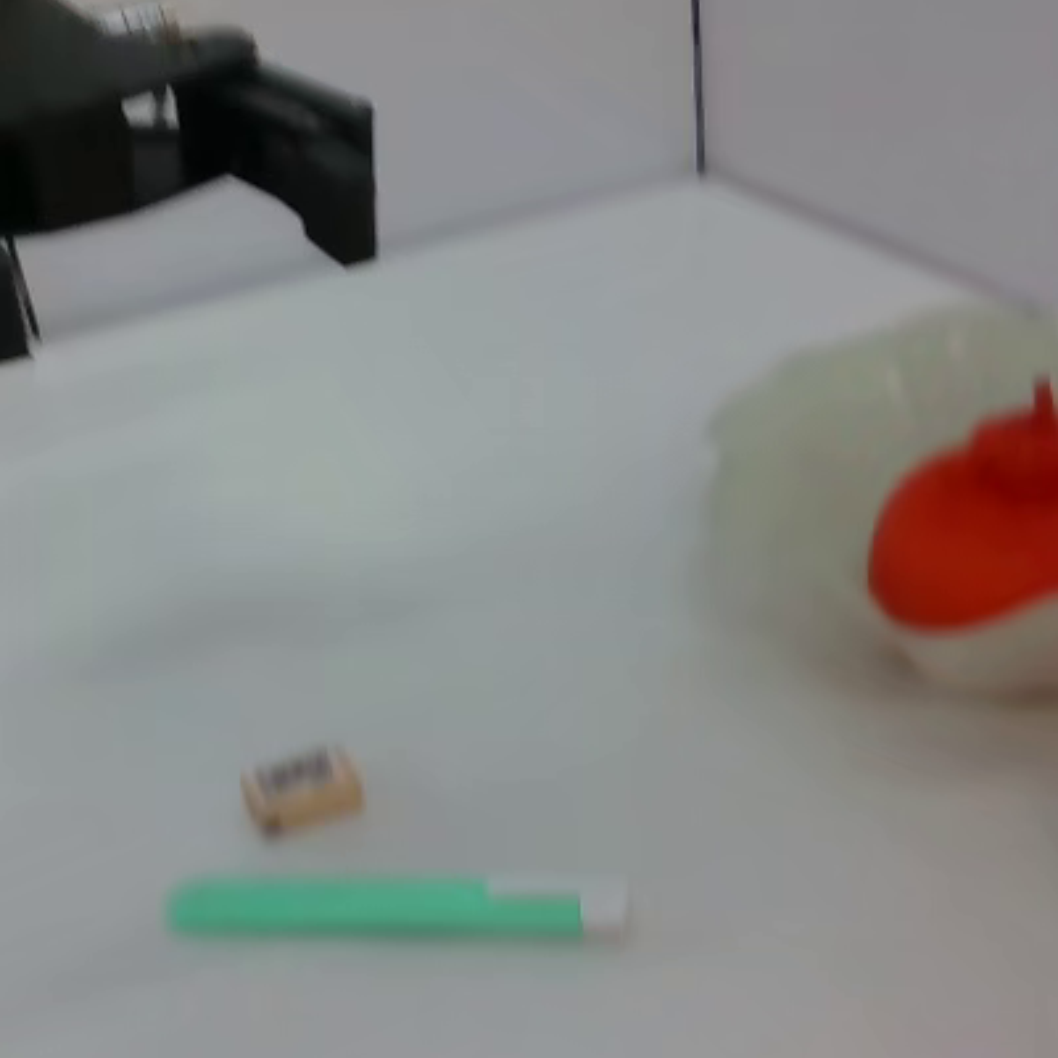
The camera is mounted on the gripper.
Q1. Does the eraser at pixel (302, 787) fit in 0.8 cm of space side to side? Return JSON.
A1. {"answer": false}

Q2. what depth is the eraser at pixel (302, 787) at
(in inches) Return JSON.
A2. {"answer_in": 18.5}

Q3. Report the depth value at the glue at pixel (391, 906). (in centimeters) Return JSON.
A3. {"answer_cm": 42.7}

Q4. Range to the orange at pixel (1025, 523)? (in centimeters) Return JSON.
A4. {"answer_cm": 45.9}

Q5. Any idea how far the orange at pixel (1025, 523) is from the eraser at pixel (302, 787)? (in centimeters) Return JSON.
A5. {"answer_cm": 22.0}

